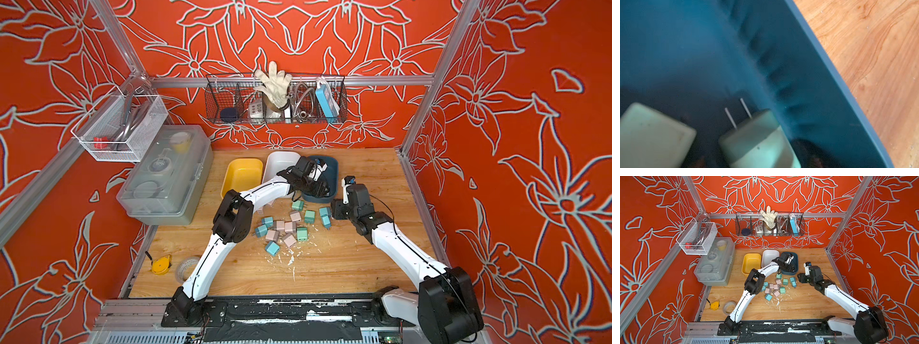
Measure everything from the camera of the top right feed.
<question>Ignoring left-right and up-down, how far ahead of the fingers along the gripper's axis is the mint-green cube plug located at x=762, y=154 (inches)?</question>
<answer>I'd say 0.3 in.</answer>
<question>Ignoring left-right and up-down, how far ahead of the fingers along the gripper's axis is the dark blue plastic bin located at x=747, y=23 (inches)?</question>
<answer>I'd say 3.1 in.</answer>
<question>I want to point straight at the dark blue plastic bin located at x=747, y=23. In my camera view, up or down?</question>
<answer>Up, in its own frame.</answer>
